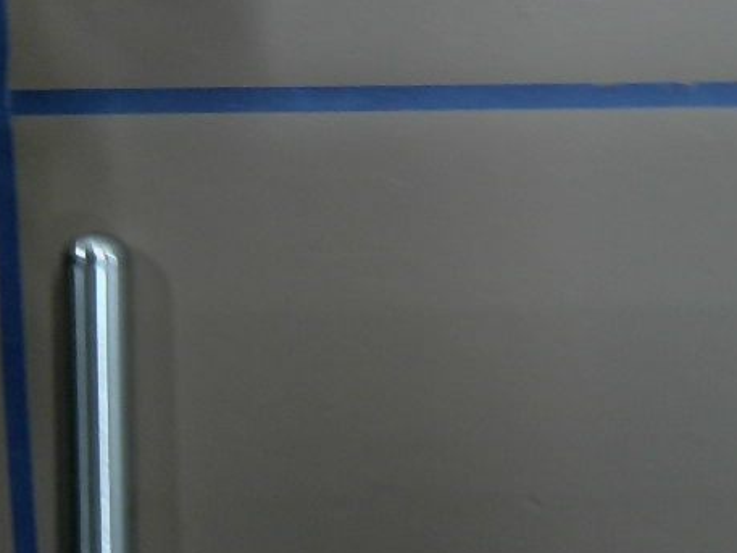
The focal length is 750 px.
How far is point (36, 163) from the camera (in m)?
0.292
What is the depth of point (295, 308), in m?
0.293
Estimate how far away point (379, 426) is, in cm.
29.5
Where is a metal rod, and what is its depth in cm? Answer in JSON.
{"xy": [97, 255], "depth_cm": 27.7}
